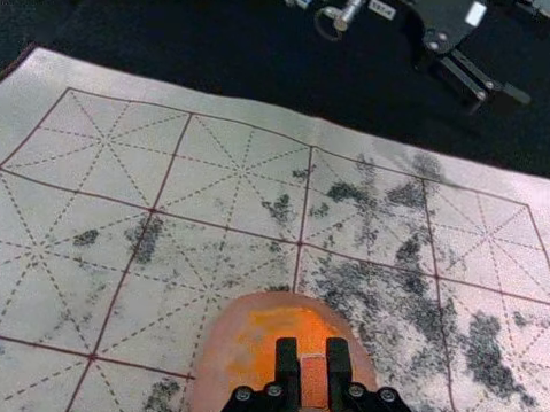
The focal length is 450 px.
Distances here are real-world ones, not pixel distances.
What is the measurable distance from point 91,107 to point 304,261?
0.659ft

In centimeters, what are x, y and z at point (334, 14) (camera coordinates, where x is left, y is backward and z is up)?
(-3.8, -28.9, 12.3)

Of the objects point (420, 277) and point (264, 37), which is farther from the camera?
point (264, 37)

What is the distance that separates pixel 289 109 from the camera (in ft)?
1.297

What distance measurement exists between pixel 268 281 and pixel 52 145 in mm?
176

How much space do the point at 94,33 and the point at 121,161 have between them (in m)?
0.164

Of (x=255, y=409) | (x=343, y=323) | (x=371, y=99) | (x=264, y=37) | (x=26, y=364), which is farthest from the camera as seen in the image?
(x=264, y=37)

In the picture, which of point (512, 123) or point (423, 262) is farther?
point (512, 123)

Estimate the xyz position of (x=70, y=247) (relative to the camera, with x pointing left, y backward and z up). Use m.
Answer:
(0.119, -0.266, -0.024)

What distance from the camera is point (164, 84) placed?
1.255 ft

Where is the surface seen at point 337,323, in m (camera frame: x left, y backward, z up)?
(-0.035, -0.254, -0.066)

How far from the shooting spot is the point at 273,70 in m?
0.430

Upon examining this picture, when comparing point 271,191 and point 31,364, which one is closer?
point 31,364

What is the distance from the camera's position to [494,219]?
0.362 metres

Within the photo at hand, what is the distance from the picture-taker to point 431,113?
0.444 m

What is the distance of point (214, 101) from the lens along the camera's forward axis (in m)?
0.381

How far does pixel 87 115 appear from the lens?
341 millimetres

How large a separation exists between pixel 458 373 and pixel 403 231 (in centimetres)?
10.6

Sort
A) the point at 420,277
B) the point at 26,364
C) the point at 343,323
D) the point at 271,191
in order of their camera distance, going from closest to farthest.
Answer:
the point at 26,364
the point at 343,323
the point at 420,277
the point at 271,191

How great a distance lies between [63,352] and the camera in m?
0.229

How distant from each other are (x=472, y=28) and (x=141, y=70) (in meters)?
0.261

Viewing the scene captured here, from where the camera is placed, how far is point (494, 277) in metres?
0.321

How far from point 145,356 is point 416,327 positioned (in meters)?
0.162
